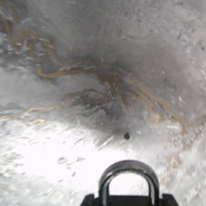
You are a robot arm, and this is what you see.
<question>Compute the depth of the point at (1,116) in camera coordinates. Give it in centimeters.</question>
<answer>12.2 cm</answer>
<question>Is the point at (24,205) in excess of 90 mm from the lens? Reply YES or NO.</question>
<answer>YES</answer>
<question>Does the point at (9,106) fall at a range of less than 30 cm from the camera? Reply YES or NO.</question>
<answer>YES</answer>
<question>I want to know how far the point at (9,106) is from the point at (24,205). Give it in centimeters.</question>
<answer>6.6 cm</answer>
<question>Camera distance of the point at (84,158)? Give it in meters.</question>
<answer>0.135 m</answer>
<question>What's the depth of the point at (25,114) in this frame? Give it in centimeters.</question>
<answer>12.3 cm</answer>
